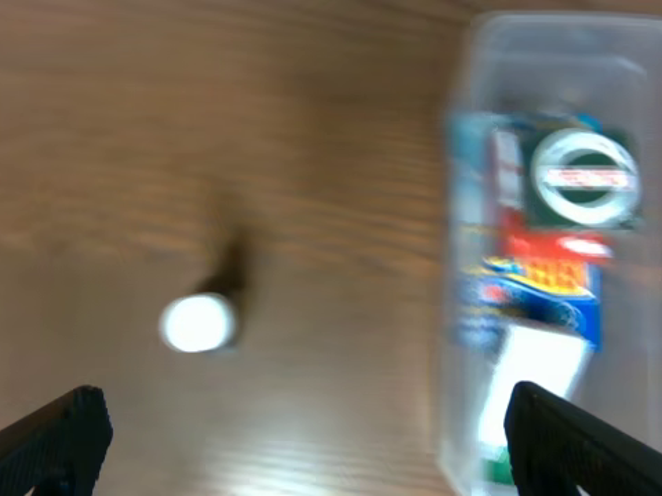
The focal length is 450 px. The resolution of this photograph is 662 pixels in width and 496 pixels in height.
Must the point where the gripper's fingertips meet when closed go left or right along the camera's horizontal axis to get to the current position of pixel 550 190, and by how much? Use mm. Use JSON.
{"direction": "right", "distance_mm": 136}

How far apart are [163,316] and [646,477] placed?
1.071 ft

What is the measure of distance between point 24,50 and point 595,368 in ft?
1.720

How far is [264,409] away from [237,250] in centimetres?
12.4

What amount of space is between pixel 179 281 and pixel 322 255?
11.3 cm

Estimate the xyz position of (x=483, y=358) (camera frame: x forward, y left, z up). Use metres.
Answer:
(0.312, -0.102, -0.075)

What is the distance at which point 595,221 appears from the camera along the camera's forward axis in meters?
0.272

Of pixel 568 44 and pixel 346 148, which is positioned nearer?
pixel 568 44

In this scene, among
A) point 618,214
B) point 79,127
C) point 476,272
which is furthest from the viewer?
point 79,127

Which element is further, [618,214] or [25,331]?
[25,331]

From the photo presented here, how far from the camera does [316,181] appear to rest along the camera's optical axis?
0.357 m

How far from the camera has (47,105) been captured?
346mm

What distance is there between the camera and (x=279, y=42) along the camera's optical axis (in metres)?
0.365

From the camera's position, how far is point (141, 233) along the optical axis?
34.3 cm

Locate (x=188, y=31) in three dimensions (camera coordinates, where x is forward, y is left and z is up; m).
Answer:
(0.360, 0.118, 0.179)

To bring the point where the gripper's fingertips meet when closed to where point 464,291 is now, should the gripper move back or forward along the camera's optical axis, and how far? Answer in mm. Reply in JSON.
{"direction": "forward", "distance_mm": 229}

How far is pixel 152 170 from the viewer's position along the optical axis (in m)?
0.348

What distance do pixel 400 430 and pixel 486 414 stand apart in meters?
0.072

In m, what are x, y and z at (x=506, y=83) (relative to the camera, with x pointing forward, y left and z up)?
(0.308, -0.117, 0.110)

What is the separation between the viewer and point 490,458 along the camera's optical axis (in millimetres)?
308

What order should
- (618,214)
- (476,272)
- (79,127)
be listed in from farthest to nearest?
1. (79,127)
2. (476,272)
3. (618,214)

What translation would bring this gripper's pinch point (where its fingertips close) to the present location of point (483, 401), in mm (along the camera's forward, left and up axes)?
(208, -108, -68)

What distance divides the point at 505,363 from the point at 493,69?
18.3 centimetres

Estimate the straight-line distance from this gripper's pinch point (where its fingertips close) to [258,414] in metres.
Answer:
0.265

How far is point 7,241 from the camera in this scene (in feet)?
1.098

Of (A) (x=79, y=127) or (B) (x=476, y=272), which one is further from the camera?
(A) (x=79, y=127)

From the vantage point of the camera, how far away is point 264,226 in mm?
351
